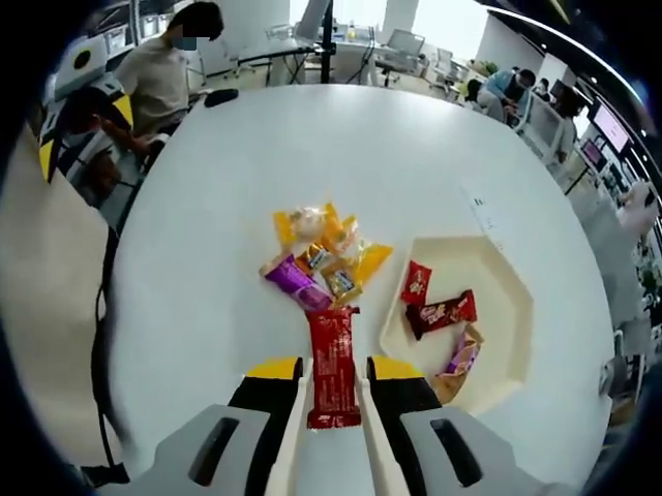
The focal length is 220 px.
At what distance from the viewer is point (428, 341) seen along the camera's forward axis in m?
0.193

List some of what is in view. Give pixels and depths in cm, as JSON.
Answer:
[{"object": "red snack bar", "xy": [333, 367], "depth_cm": 11.8}, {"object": "tray", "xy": [497, 284], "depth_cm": 22.6}]

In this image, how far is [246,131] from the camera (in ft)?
1.148

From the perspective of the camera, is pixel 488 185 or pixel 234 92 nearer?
pixel 488 185

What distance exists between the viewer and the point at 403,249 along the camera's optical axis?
248 mm

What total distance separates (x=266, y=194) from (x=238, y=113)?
11.97 inches

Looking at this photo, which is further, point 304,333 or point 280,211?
point 280,211

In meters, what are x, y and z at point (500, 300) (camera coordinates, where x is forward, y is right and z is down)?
(0.218, 0.212, 0.059)

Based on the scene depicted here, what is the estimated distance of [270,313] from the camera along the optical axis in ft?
0.663

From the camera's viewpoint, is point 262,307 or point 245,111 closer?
point 262,307

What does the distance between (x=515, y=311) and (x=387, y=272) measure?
0.189 metres

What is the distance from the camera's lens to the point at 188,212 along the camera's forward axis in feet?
0.828

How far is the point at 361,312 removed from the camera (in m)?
0.209

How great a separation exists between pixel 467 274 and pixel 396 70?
8.314ft

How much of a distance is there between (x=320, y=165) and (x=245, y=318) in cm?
23.3

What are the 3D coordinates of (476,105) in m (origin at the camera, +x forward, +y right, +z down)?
(1.464, 1.413, -1.482)

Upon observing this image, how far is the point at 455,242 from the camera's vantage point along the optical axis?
22.7 centimetres

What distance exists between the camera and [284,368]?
3.45 inches
